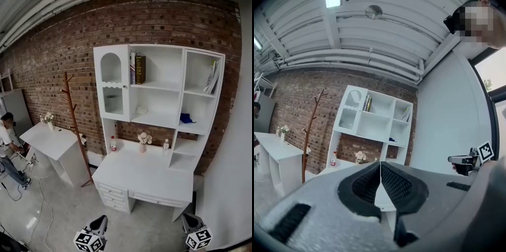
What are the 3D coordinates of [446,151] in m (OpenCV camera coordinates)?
(0.788, 0.304, 0.672)

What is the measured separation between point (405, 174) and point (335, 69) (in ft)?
6.660

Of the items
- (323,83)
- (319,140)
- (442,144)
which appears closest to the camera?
(442,144)

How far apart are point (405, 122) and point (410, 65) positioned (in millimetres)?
979

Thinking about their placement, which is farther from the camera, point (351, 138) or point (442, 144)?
point (351, 138)

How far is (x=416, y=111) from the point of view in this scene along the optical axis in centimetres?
143.8

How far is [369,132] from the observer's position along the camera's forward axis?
114.3 cm

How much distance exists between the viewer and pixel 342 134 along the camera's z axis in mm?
1134

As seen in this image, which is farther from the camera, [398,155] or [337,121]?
[398,155]

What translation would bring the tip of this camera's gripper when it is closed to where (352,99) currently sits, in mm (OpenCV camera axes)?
(-368, -408, 807)

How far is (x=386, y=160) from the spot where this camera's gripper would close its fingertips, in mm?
1018

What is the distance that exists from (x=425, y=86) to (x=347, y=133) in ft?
5.441

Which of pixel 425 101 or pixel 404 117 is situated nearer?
pixel 404 117

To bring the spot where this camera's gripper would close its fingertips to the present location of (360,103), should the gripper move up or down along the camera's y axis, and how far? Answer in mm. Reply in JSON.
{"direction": "up", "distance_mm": 341}

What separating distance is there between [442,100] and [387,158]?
121.7 centimetres

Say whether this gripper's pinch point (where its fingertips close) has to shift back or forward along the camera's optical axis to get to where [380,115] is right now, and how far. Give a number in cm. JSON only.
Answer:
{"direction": "forward", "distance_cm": 84.7}

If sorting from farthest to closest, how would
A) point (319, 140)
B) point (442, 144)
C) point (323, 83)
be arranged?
point (323, 83), point (319, 140), point (442, 144)

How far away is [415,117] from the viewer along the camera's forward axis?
141.3 cm

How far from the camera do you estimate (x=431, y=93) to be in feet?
3.647

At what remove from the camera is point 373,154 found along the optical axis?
1.179m

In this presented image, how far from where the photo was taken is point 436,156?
798mm

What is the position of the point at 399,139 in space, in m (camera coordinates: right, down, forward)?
(0.319, 0.215, 1.191)

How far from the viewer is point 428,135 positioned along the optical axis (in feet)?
3.390

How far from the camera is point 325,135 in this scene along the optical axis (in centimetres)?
108.4

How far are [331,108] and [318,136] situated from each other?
1.754 feet

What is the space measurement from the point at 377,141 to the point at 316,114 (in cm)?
121.9

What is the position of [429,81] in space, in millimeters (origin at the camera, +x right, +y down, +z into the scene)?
(982, -884, 1186)
